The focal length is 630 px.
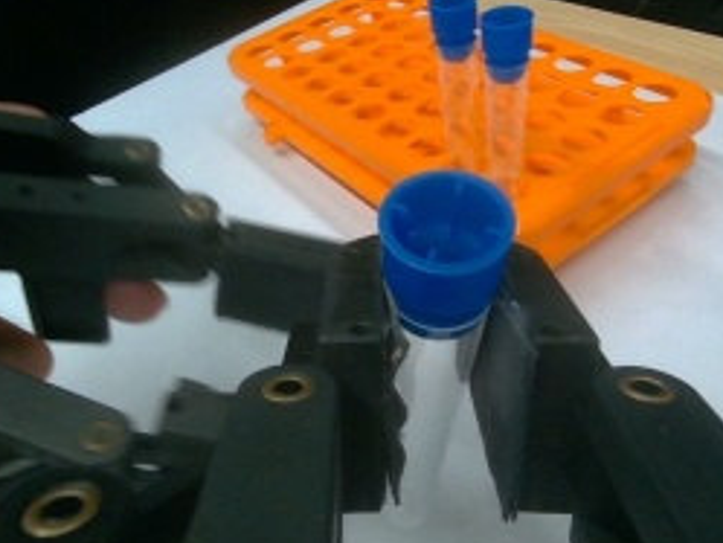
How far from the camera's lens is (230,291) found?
128 millimetres

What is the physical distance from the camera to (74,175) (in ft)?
0.466

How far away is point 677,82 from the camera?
265 mm

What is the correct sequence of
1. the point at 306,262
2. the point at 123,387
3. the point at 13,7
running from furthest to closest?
the point at 13,7, the point at 123,387, the point at 306,262

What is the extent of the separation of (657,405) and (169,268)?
107 mm

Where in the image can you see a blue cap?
(448, 251)

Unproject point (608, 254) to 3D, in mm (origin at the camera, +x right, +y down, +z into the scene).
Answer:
(106, -8, 270)

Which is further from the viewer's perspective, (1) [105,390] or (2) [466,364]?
(1) [105,390]

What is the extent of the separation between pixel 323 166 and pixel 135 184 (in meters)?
0.193

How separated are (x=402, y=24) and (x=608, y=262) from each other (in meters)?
0.191

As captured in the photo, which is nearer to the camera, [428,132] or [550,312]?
[550,312]

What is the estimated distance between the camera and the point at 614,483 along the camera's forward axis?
0.063 meters

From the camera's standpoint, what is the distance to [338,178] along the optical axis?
32.7cm

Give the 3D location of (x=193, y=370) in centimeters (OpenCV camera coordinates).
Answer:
(-7.1, 4.1, 26.7)

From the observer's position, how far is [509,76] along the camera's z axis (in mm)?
196

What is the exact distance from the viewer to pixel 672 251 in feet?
0.866

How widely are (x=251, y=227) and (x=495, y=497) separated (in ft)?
0.435

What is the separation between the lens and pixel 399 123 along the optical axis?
286mm
